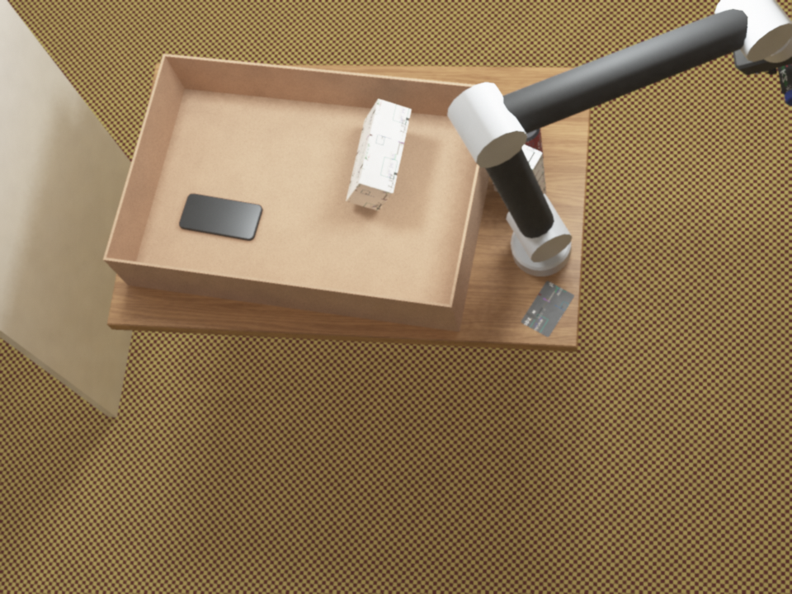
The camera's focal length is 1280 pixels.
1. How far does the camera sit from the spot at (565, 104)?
171 centimetres
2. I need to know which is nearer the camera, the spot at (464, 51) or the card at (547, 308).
the card at (547, 308)
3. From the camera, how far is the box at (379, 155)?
217 centimetres
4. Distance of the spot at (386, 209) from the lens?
225 centimetres
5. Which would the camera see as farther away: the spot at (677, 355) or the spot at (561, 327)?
the spot at (677, 355)
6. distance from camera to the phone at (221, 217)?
228 centimetres
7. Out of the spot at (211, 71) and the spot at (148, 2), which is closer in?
the spot at (211, 71)
